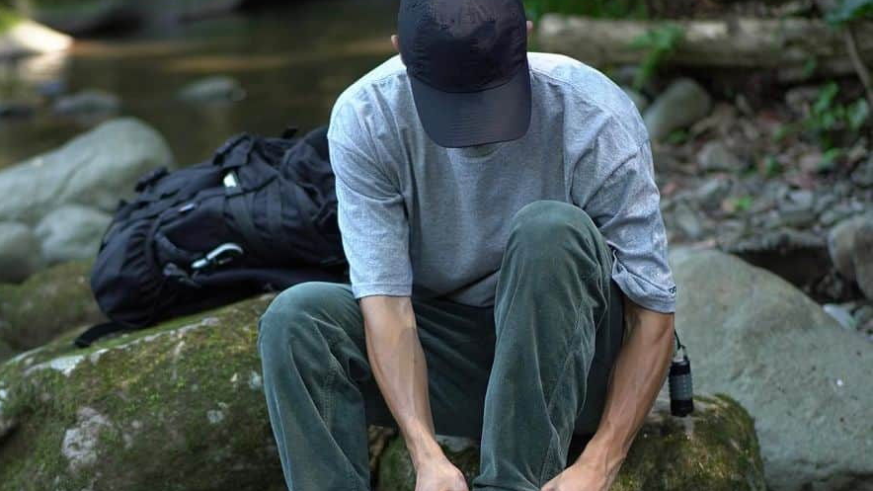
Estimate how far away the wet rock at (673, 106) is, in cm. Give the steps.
Edges: (649, 134), (708, 93)
Physical size ≈ 30.4 cm
Size in the image = √((708 - 649)² + (134 - 93)²) = 72 px
Focal length ≈ 1580 px
Depth = focal length × physical size / size in the image = 1580 × 30.4 / 72 = 667.1 cm
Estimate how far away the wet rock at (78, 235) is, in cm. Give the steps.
Edges: (34, 228), (107, 228)
Physical size ≈ 29.5 cm
Size in the image = 107 - 34 = 73 px
Depth = focal length × physical size / size in the image = 1580 × 29.5 / 73 = 638.5 cm
